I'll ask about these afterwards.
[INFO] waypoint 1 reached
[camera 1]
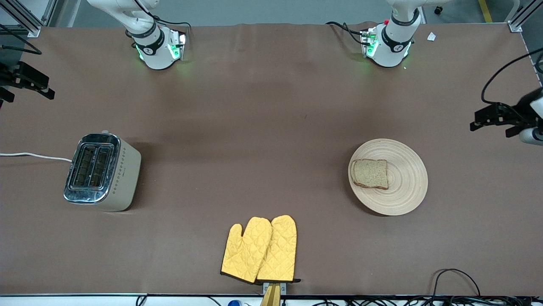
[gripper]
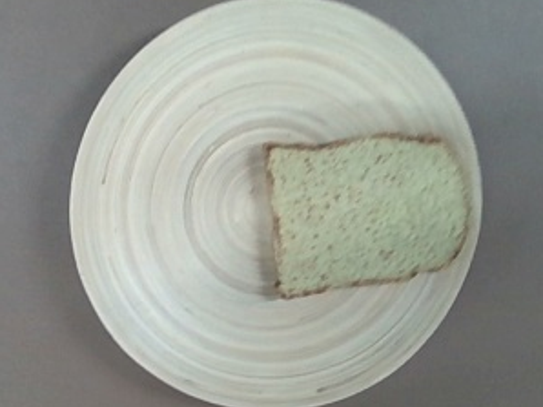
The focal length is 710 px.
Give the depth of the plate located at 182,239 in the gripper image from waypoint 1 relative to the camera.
53.3 centimeters
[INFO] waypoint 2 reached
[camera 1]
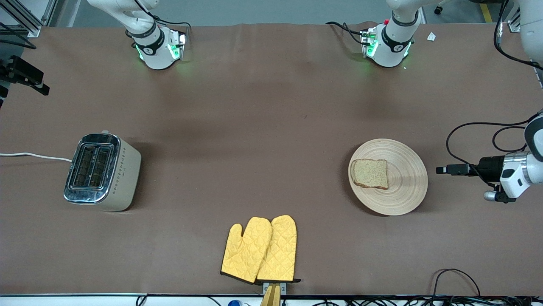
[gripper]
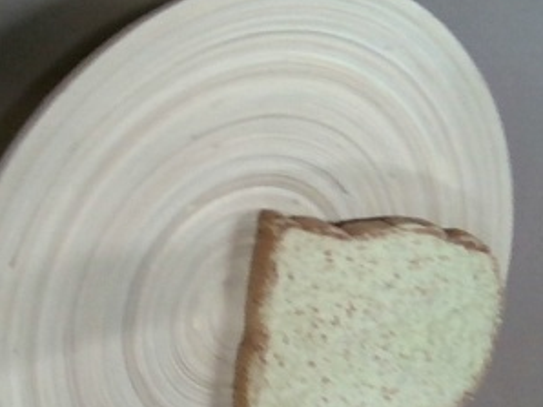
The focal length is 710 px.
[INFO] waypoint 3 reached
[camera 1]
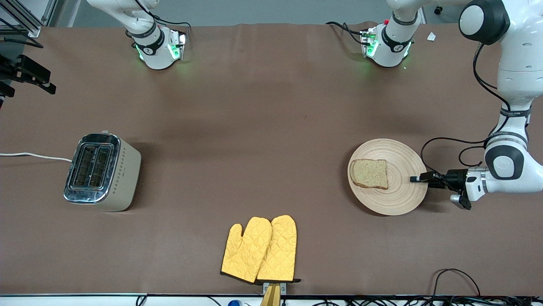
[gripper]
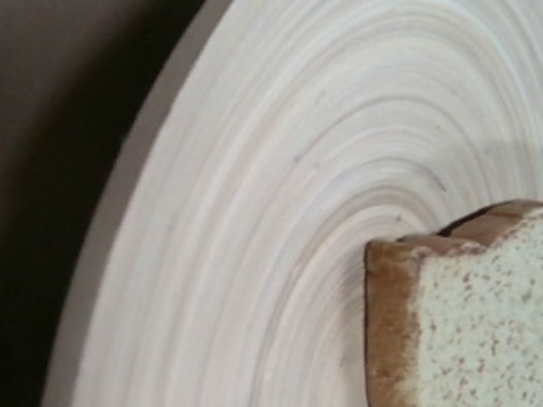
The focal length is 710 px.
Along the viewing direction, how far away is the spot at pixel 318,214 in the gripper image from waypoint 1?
53.6 centimeters
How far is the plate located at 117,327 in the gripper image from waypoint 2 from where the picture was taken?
29.2 centimeters
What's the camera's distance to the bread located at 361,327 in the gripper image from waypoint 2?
35.6 centimeters
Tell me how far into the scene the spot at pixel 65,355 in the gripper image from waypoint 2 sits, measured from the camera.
27.4 centimeters
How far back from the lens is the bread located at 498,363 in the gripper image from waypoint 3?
25.5 centimeters
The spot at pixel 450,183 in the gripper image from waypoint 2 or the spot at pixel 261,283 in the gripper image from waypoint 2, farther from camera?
The spot at pixel 450,183 in the gripper image from waypoint 2
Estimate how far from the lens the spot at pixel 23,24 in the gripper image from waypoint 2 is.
25.7 centimeters
